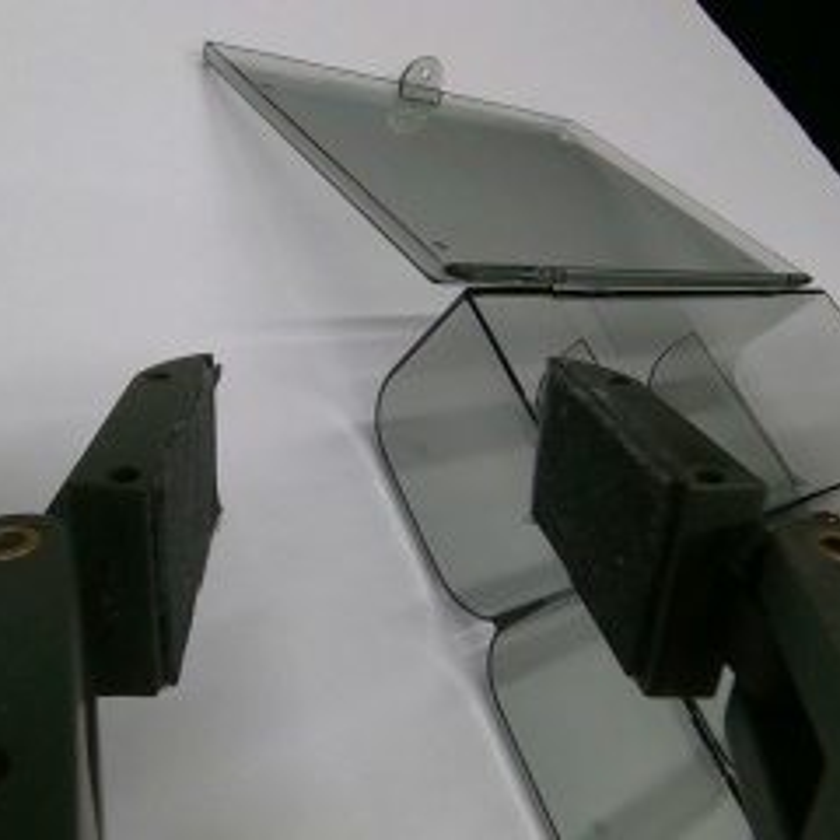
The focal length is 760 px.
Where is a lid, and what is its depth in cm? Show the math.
Pixel: (505, 201)
Edge pixels: (218, 72), (693, 286)
Apparent span = sqrt((693 - 218)^2 + (286 - 72)^2) = 521 px
Actual span: about 14.7 cm
Distance from the camera = focal length * actual span / apparent span = 760 * 14.7 / 521 = 21.4 cm
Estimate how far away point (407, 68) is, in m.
0.275
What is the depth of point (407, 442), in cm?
17.3
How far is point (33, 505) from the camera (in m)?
0.136
